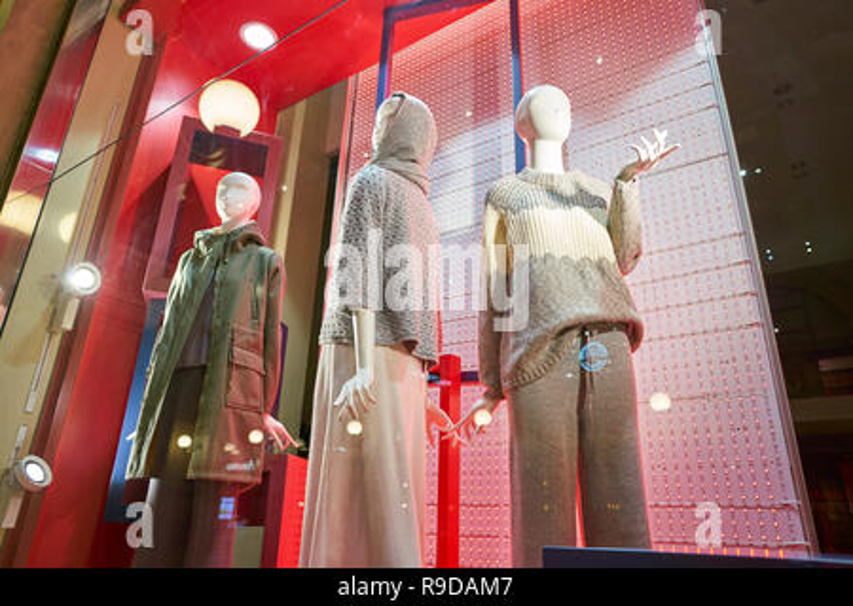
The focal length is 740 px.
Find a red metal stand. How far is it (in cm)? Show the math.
Location: (448, 466)
Edges: (446, 567), (450, 356)
Apparent size = √((450 - 446)² + (567 - 356)²) = 211 px
True size ≈ 80.2 cm
Distance from the camera = focal length · true size / apparent size = 740 · 80.2 / 211 = 281.3 cm
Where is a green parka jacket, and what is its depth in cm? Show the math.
Location: (226, 355)
Edges: (203, 478), (239, 228)
Apparent size = √((239 - 203)² + (478 - 228)²) = 253 px
True size ≈ 87.4 cm
Distance from the camera = focal length · true size / apparent size = 740 · 87.4 / 253 = 255.6 cm
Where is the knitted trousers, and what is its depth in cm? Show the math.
Location: (577, 451)
Edges: (565, 546), (592, 326)
Apparent size = √((592 - 565)² + (546 - 326)²) = 222 px
True size ≈ 67.2 cm
Distance from the camera = focal length · true size / apparent size = 740 · 67.2 / 222 = 224.0 cm
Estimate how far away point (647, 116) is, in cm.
260.8
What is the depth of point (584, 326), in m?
2.32
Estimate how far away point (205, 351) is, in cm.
251.5
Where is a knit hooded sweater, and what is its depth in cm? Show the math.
Location: (389, 241)
Edges: (380, 343), (404, 95)
Apparent size = √((404 - 380)² + (343 - 95)²) = 249 px
True size ≈ 88.3 cm
Distance from the camera = focal length · true size / apparent size = 740 · 88.3 / 249 = 262.4 cm
